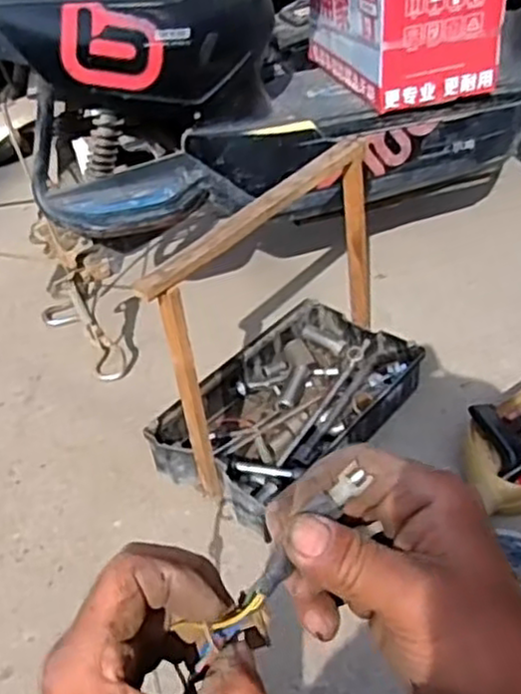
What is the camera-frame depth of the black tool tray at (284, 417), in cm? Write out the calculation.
Opposite edges: (145, 437), (424, 352)
Physical size across the line of sight: about 42.8 cm
Apparent size = sqrt((424 - 145)^2 + (437 - 352)^2) = 292 px
Focal length: about 710 px
Distance from the camera = focal length * physical size / apparent size = 710 * 42.8 / 292 = 104.1 cm
